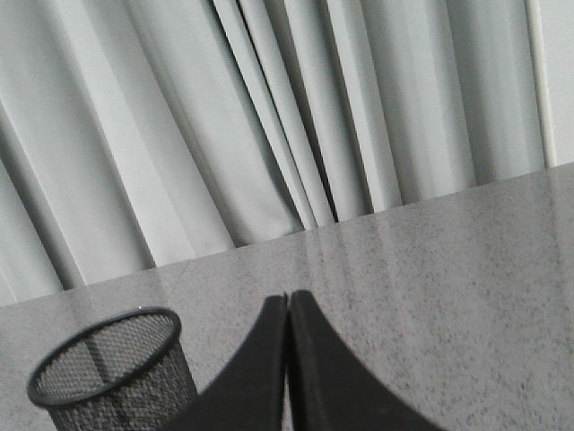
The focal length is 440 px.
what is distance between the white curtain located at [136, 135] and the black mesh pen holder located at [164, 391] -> 18.5 inches or so.
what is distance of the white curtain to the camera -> The camera is 25.3 inches from the white curtain.
